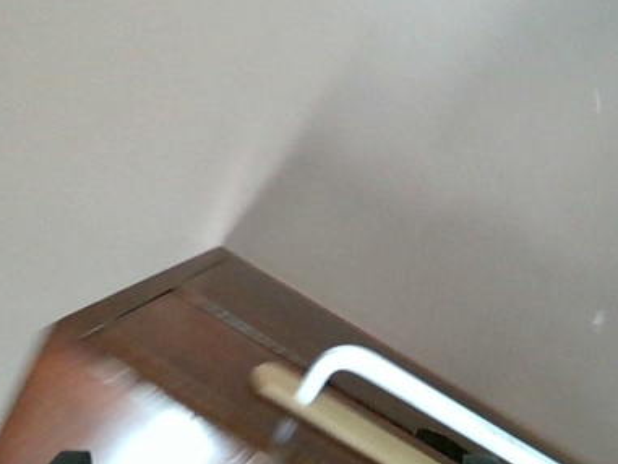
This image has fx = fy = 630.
**Question:** From where this photo was taken, how far away is the spot at pixel (x=321, y=328)? Answer in a sentence.
**Answer:** The spot at pixel (x=321, y=328) lies at roughly 38.6 cm from the camera.

**Question:** Estimate the distance that separates the spot at pixel (x=321, y=328) and the spot at pixel (x=13, y=122). Answer in a sentence.
**Answer:** The straight-line distance between the spot at pixel (x=321, y=328) and the spot at pixel (x=13, y=122) is 26.8 cm.

**Question:** distance from camera to the spot at pixel (x=13, y=122)? Answer in a sentence.
**Answer:** The spot at pixel (x=13, y=122) has a depth from the camera of 45.4 cm.

**Question:** The spot at pixel (x=417, y=83) is how far from the camera? Answer in a sentence.
**Answer:** The z-distance from the camera to the spot at pixel (x=417, y=83) is 40.4 cm.

**Question:** So how far is the spot at pixel (x=592, y=396) from the spot at pixel (x=540, y=289)? Answer in a sentence.
**Answer:** Measured in 3D, the distance from the spot at pixel (x=592, y=396) to the spot at pixel (x=540, y=289) is 8.0 cm.

**Question:** how far is the spot at pixel (x=26, y=437) from the spot at pixel (x=417, y=83) in real life
Answer in a sentence.
**Answer:** The distance from the spot at pixel (x=417, y=83) to the spot at pixel (x=26, y=437) is 29.9 cm.

**Question:** Checking: how far is the spot at pixel (x=26, y=437) from my camera right now? Answer in a sentence.
**Answer:** The spot at pixel (x=26, y=437) has a depth from the camera of 23.5 cm.

